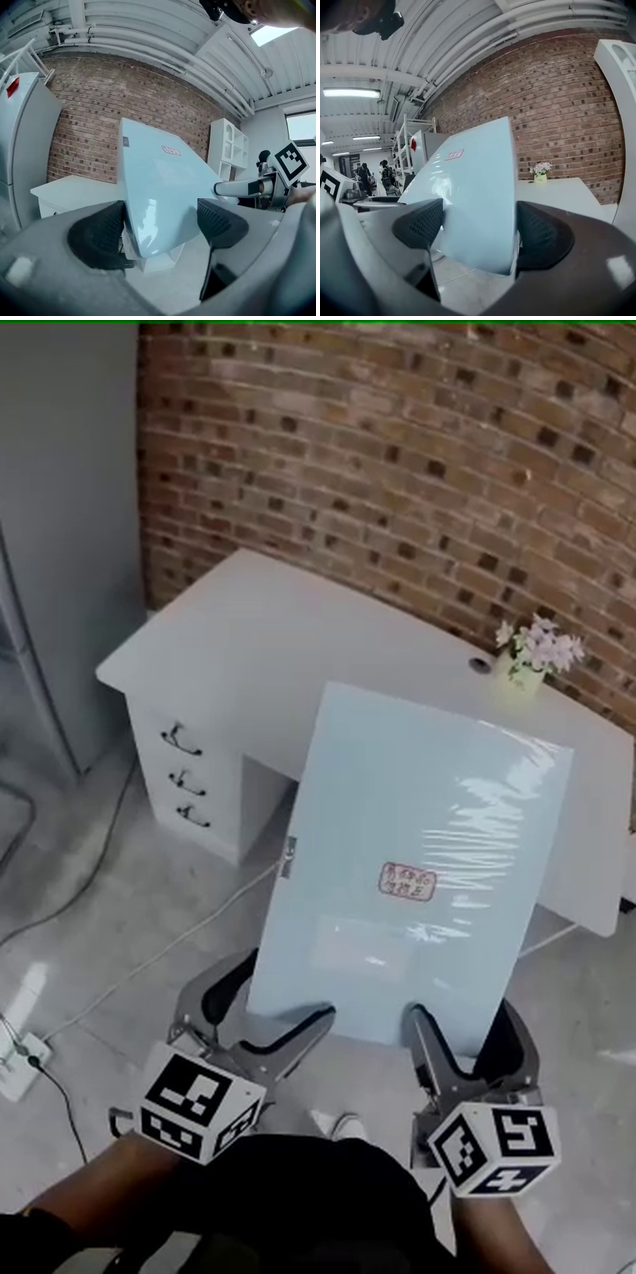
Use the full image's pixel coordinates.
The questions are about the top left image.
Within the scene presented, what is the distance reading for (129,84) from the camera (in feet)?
3.260

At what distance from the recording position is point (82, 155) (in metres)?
0.857

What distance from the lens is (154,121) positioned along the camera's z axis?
1123 millimetres

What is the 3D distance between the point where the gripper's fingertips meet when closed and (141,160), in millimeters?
58

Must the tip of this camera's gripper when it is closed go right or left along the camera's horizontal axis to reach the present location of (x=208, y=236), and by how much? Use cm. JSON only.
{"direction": "right", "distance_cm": 3.5}

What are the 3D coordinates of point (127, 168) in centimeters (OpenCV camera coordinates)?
(-3.5, 1.2, 10.3)

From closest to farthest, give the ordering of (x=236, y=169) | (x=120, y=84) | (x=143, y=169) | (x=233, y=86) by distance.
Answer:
(x=143, y=169), (x=120, y=84), (x=233, y=86), (x=236, y=169)

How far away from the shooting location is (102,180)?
3.064ft

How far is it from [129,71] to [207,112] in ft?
4.670

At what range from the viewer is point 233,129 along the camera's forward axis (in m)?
1.218

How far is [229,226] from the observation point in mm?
43

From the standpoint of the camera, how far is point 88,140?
0.874 m

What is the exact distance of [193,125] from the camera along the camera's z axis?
52.43 inches

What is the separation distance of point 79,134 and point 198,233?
123.0 cm

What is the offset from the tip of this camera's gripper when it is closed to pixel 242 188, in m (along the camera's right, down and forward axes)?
(0.122, -0.003, 0.001)

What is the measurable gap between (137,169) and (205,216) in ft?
0.282

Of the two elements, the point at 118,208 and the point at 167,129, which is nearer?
the point at 118,208

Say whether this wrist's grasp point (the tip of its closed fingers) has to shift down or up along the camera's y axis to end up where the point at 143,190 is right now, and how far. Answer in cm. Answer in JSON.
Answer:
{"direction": "up", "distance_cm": 1.8}

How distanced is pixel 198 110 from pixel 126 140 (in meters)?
1.633

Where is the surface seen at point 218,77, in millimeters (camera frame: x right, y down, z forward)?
(943, -1243, 1014)

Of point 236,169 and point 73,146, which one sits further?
point 236,169

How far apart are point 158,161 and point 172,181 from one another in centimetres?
3.2

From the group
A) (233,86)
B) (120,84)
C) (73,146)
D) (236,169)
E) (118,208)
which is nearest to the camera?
(118,208)

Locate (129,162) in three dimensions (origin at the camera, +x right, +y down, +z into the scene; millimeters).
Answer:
(-34, 6, 109)

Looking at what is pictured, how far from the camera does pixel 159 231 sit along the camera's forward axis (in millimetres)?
67

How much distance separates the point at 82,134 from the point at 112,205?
1150mm

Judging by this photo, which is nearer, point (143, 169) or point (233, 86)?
point (143, 169)
